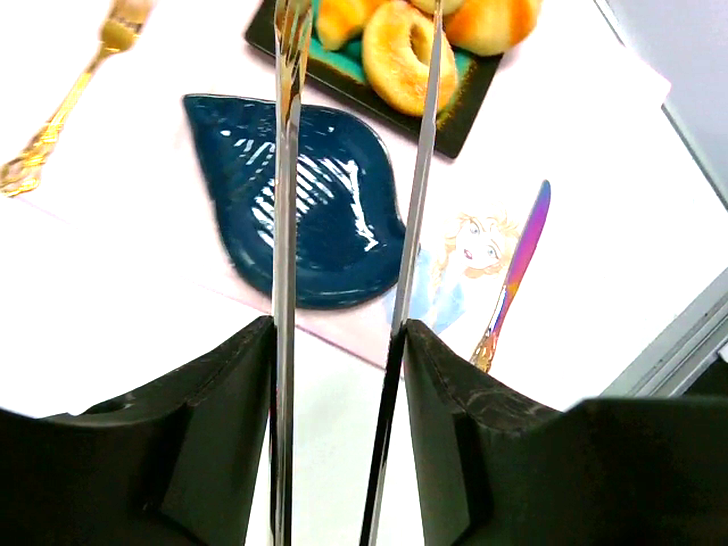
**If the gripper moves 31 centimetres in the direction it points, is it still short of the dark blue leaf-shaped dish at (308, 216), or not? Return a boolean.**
false

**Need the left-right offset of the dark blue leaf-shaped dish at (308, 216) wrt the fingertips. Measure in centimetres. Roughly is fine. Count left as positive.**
+3

